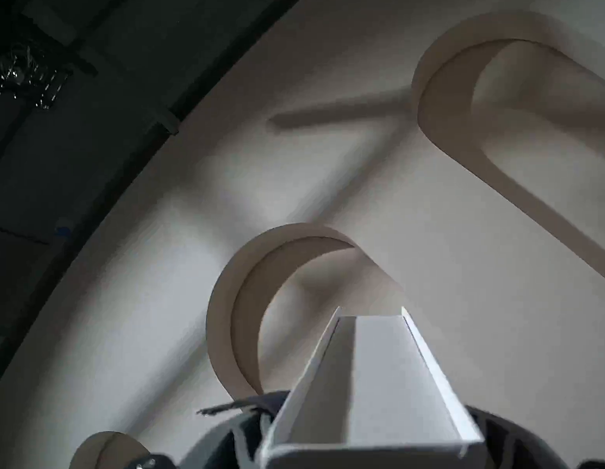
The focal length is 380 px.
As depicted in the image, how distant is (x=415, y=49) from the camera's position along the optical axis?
1642 millimetres

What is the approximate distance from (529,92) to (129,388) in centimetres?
224.8

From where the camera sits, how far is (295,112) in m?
1.80

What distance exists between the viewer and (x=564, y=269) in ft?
3.70

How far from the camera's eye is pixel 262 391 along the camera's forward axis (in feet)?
5.46

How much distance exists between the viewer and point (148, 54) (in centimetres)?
350.7

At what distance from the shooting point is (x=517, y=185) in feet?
4.80

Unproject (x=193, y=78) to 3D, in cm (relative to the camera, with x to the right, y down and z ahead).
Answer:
(-58.1, -82.7, 212.8)

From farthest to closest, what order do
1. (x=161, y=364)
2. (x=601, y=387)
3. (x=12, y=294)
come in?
(x=12, y=294) > (x=161, y=364) > (x=601, y=387)

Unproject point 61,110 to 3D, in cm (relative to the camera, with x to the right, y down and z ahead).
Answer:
(-205.8, -107.6, 331.5)

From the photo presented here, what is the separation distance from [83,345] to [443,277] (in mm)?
1797

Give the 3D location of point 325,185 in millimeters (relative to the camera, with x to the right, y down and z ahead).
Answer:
(88, -209, 1616)

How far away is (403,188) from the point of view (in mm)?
1465

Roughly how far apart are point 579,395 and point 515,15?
1.58 meters

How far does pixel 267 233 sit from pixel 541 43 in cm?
151.9

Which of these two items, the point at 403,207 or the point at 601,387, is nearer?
the point at 601,387

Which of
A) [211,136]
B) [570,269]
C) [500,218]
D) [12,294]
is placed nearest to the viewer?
[570,269]

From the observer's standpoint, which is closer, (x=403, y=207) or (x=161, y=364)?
(x=403, y=207)

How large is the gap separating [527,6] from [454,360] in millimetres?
1545

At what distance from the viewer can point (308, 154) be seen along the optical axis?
169.8cm

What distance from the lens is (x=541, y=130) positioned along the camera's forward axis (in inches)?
58.44

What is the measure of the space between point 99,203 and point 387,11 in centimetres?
174.4
